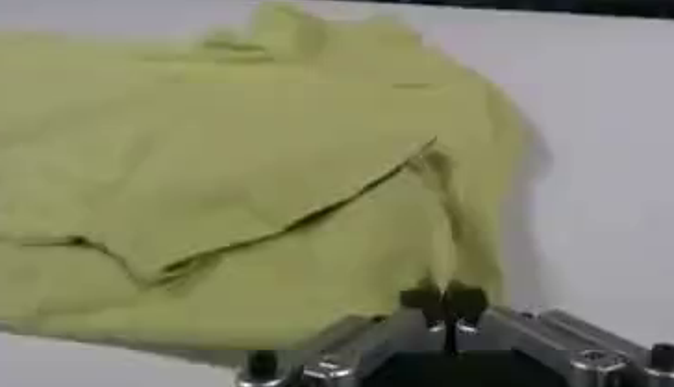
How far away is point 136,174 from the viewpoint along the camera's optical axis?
36.2cm

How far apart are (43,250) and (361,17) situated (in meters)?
0.378

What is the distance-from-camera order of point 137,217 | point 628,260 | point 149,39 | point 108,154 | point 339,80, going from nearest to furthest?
point 628,260
point 137,217
point 108,154
point 339,80
point 149,39

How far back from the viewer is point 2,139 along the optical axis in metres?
0.404

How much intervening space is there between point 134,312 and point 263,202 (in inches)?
3.35

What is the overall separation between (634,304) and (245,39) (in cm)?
38.2

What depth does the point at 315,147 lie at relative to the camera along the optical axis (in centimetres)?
37.3

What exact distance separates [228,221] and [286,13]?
0.272m

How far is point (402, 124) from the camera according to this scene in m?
0.390

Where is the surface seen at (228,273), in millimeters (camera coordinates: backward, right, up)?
(-287, -47, -35)

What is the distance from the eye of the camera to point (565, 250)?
28.6 cm

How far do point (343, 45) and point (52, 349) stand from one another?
1.115 ft

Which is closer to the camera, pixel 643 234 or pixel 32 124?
pixel 643 234

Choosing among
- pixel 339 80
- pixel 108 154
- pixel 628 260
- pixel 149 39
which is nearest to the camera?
pixel 628 260

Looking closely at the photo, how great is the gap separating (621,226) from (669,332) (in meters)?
0.073

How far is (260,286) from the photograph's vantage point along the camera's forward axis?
0.277 m

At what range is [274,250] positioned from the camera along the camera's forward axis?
11.69 inches

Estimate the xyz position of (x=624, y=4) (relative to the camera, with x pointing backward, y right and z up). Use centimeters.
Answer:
(-116.9, 58.7, 38.6)

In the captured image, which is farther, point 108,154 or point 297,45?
point 297,45

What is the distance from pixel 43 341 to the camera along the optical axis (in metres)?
0.261

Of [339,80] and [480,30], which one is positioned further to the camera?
[480,30]

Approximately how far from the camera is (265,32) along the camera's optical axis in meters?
0.521

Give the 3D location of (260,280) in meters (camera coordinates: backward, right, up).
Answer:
(-0.280, -0.033, -0.038)
